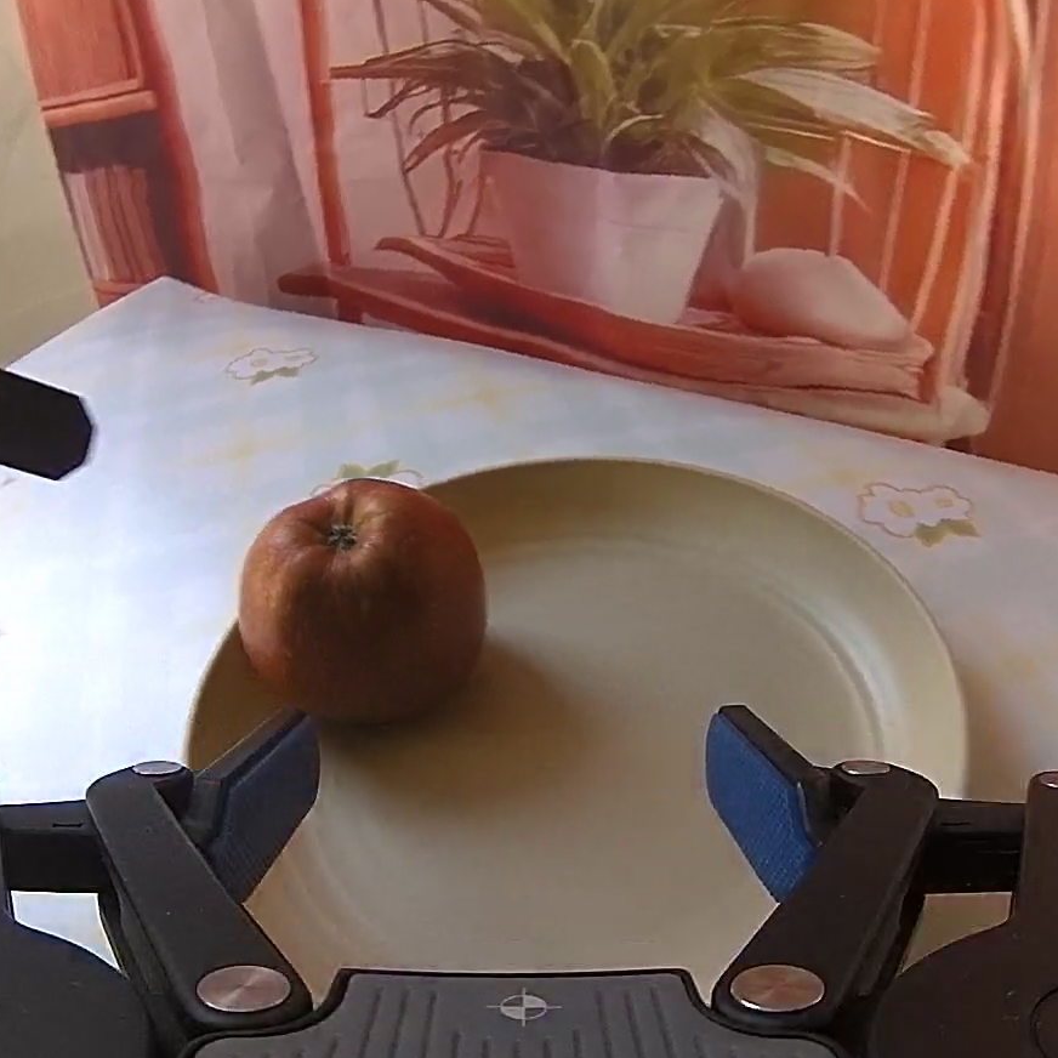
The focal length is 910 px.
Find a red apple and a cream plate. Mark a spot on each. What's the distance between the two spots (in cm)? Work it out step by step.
Red apple: pixel (362, 591), depth ≈ 21.5 cm
Cream plate: pixel (538, 826), depth ≈ 21.2 cm
Gap across the image ≈ 7.1 cm
Depth gap = 21.5 - 21.2 = 0.3 cm
Total distance = sqrt(gap across the image^2 + depth gap^2) = sqrt(7.1^2 + 0.3^2) = 7.1 cm
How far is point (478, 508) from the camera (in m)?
0.291
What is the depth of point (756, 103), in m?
0.379
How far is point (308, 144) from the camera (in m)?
0.538
